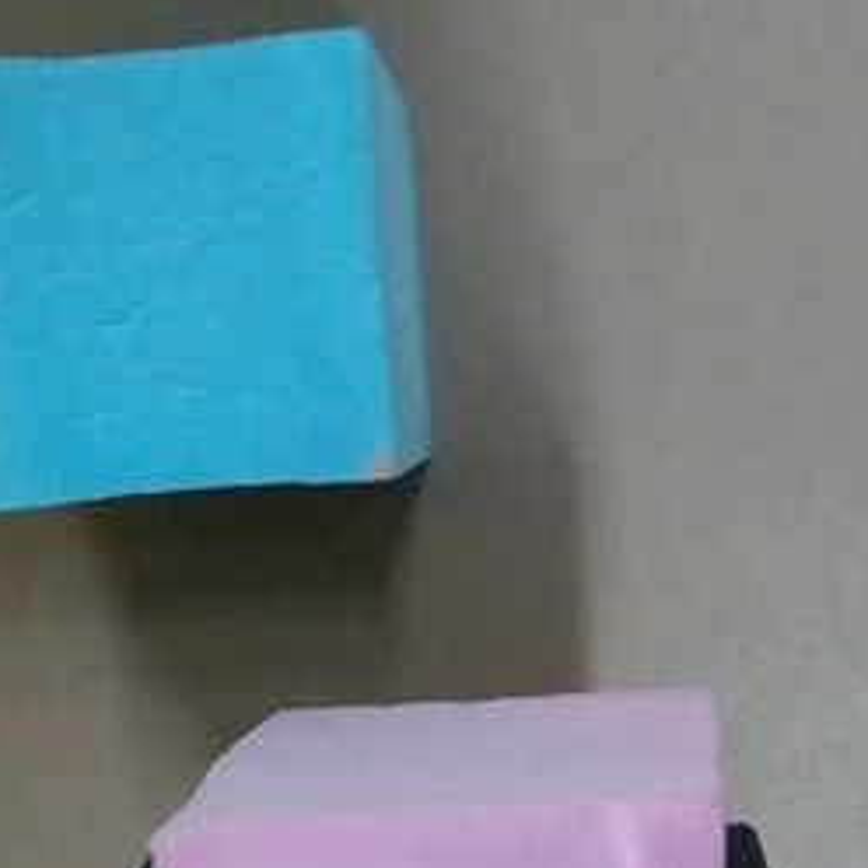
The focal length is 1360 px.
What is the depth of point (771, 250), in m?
0.240
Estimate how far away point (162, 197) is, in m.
0.180
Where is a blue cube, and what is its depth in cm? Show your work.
Position in the image: (180, 229)
Edge pixels: (164, 54), (200, 486)
Size in the image = √((200 − 164)² + (486 − 54)²) = 433 px
Actual size ≈ 5.8 cm
Depth = focal length × actual size ÷ size in the image = 1360 × 5.8 ÷ 433 = 18.2 cm
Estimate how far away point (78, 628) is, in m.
0.240
